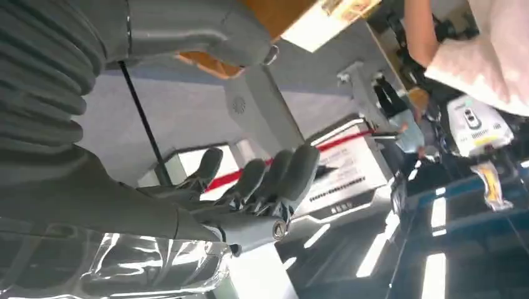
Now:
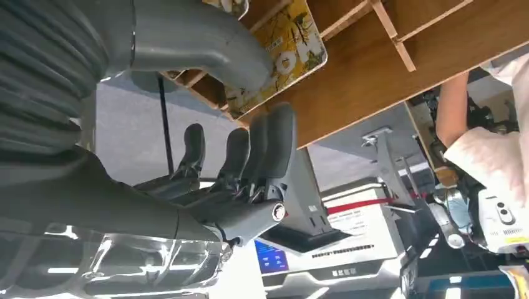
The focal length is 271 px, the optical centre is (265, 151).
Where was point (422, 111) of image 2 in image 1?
[388, 37]
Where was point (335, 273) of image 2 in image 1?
[333, 210]
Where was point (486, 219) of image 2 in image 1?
[456, 128]
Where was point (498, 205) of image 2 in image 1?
[465, 112]
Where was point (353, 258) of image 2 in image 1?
[348, 193]
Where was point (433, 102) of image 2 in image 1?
[397, 25]
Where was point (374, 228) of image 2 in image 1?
[362, 162]
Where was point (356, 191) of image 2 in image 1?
[340, 131]
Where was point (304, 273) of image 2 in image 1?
[305, 216]
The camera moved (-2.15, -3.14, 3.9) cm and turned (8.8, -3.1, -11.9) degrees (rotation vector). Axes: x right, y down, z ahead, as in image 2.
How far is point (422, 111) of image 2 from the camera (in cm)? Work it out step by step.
Match in image 1: (388, 37)
Lens distortion: small
With the camera's turn undone = (388, 37) rotated by (-8.8, 3.1, 11.9) degrees = (417, 109)
Parallax in x = 417 - 422 = -5 px, too small to triangulate
Estimated depth ≈ 247.1 cm
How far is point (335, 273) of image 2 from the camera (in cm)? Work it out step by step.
Match in image 1: (333, 210)
Lens distortion: small
With the camera's turn undone = (333, 210) rotated by (-8.8, 3.1, 11.9) degrees = (334, 272)
Parallax in x = 334 - 335 = -1 px, too small to triangulate
Estimated depth ≈ 580.0 cm
